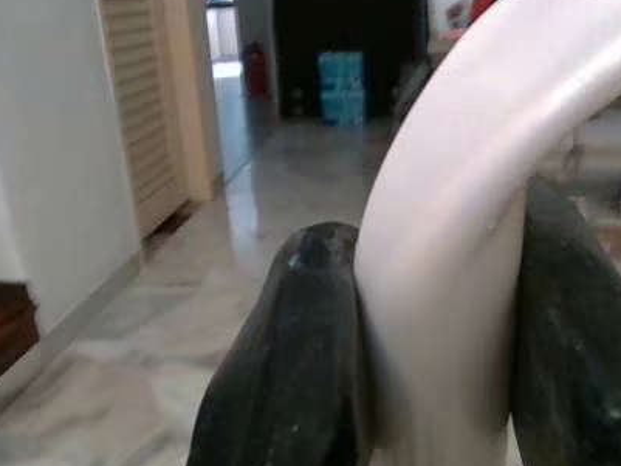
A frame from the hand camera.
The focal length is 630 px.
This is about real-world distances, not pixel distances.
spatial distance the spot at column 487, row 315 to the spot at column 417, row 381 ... 1.1 centimetres
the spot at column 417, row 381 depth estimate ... 7.2 centimetres
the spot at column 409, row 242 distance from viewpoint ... 6.5 centimetres
